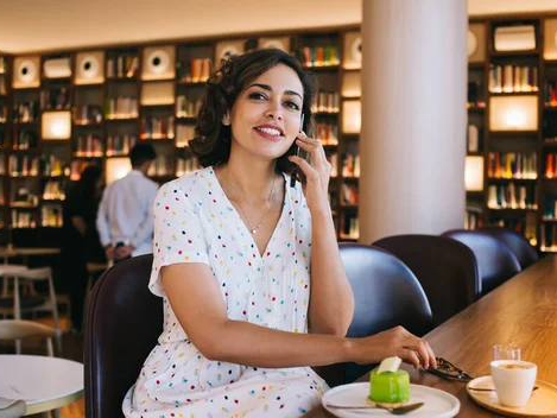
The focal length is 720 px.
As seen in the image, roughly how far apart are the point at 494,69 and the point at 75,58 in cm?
546

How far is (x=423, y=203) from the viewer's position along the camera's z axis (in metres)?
3.97

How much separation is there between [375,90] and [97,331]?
2.86m

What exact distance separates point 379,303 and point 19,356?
1.16 metres

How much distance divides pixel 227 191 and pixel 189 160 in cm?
731

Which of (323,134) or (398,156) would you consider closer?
(398,156)

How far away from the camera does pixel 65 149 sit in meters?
10.1

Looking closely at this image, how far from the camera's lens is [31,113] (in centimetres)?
1002

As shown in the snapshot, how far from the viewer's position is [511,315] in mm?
2064

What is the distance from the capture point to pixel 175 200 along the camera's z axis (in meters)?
1.59

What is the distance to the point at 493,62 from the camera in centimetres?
751

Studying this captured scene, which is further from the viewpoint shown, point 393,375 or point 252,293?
point 252,293

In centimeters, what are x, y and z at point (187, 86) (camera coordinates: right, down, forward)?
(-114, -153, 898)

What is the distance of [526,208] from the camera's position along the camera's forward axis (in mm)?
7327

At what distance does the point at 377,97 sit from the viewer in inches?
159

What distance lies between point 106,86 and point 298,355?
8527mm

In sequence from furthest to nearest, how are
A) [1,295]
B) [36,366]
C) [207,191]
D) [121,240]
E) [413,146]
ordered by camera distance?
[1,295]
[121,240]
[413,146]
[36,366]
[207,191]

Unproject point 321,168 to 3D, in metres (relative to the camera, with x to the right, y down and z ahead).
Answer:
(0.10, -0.10, 1.72)

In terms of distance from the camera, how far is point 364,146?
162 inches

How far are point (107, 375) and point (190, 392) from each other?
0.18 m

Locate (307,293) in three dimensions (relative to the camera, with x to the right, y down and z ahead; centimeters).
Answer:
(7, 20, 171)

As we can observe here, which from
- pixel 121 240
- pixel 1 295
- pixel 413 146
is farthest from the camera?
pixel 1 295

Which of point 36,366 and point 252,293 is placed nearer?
point 252,293
